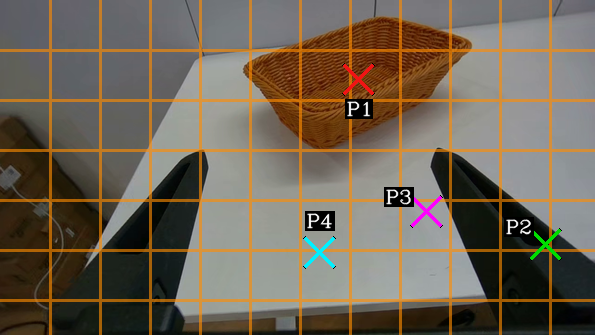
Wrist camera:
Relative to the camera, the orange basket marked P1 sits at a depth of 522 mm.
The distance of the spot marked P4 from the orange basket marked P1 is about 333 mm.
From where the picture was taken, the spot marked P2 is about 76 mm away.
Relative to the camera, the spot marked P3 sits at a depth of 334 mm.
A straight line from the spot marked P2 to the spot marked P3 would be 271 mm long.
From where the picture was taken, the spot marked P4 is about 308 mm away.
